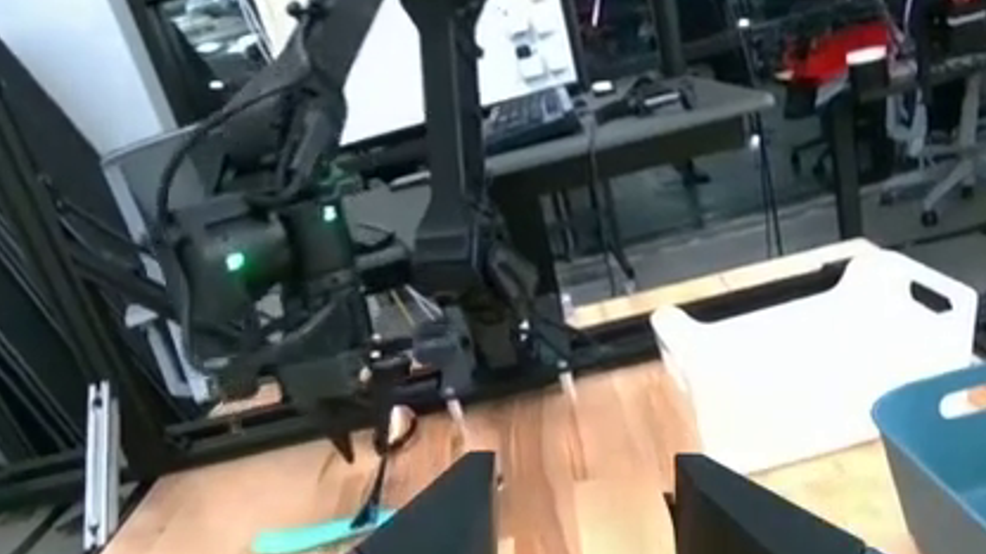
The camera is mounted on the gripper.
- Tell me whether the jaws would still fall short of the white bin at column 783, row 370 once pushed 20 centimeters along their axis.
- yes
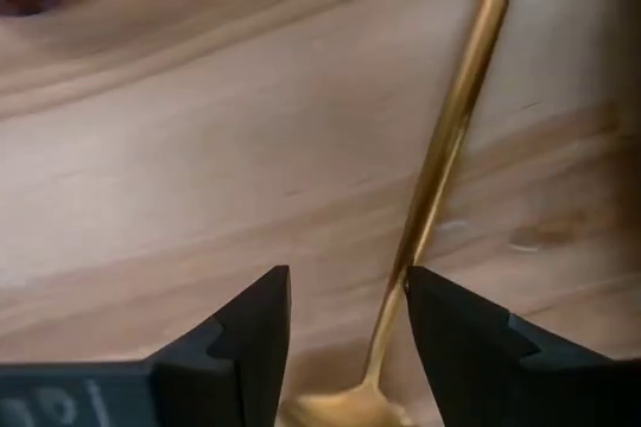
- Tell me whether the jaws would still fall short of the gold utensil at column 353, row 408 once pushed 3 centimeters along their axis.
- no
